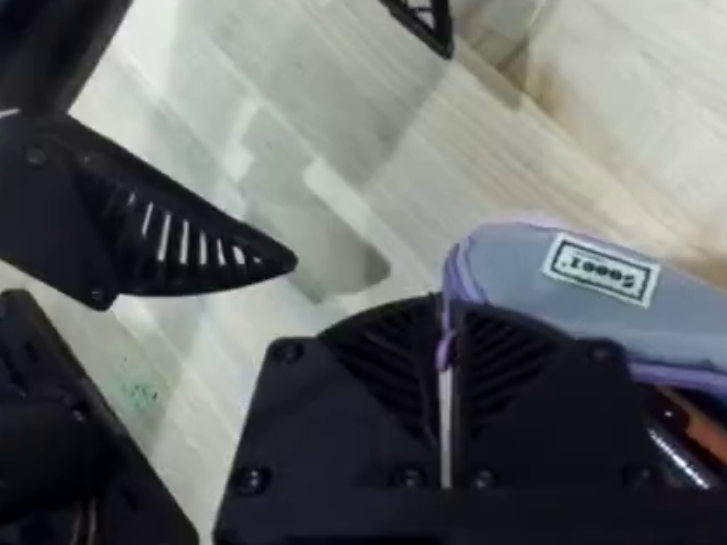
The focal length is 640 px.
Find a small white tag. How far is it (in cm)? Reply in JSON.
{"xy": [602, 271], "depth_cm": 23.2}
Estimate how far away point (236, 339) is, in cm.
34.5
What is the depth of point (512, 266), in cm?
23.4
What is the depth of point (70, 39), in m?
0.20
